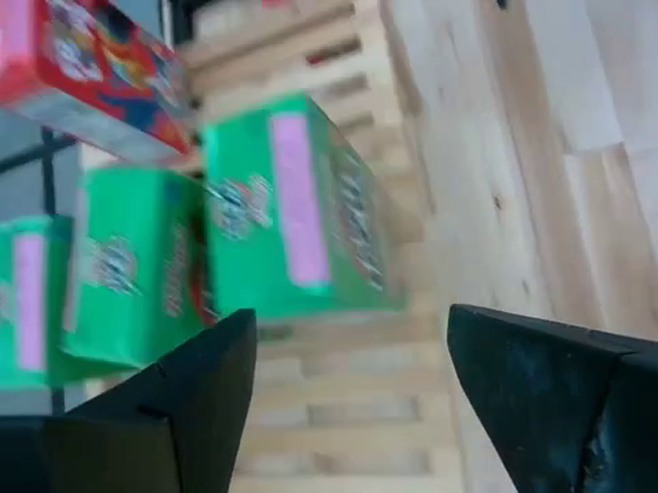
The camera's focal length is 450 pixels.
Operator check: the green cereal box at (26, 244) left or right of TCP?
left
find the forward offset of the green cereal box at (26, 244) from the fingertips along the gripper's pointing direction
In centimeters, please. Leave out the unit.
7.4
